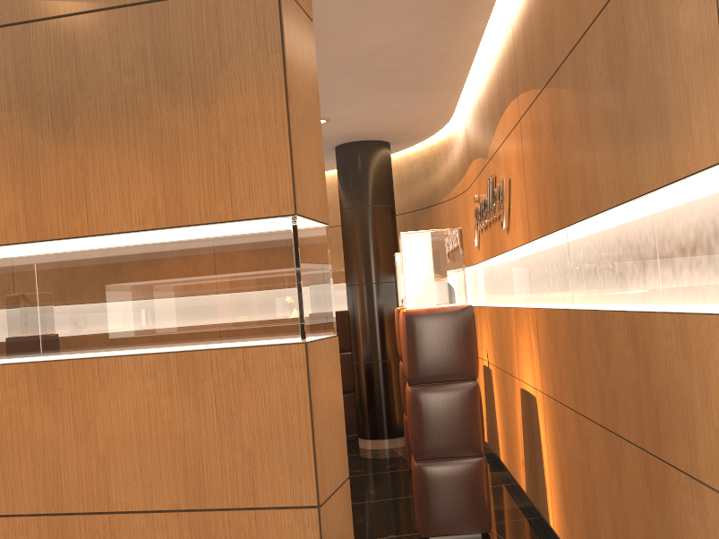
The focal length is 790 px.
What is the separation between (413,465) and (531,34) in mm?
2739

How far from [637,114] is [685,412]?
1011 millimetres

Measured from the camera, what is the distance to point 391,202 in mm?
8689

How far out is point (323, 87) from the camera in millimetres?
6389

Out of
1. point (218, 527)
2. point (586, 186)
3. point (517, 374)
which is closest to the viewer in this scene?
point (218, 527)

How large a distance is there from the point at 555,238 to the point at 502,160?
1.58 meters

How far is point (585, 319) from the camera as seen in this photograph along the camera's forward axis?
11.9 feet

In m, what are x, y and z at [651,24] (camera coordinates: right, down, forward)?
(0.93, -0.78, 2.52)

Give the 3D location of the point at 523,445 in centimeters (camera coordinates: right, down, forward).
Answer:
(117, 126, 563)

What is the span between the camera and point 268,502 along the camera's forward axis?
2.50 meters

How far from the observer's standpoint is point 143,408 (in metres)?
2.60

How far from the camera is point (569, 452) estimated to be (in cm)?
414

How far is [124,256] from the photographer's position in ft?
8.65

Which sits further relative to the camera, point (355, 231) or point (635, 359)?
point (355, 231)

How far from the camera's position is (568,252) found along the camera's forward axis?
12.7ft

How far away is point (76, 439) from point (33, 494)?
0.82ft

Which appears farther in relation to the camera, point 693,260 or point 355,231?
point 355,231

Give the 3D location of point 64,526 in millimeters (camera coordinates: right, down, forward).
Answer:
(-988, 858, 2654)

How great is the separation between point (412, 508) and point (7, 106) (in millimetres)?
4263

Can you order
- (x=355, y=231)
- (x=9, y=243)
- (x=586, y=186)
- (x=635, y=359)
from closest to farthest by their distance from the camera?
(x=9, y=243)
(x=635, y=359)
(x=586, y=186)
(x=355, y=231)

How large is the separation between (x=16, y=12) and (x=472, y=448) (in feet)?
11.8

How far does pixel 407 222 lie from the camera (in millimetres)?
9435

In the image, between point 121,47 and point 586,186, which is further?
point 586,186
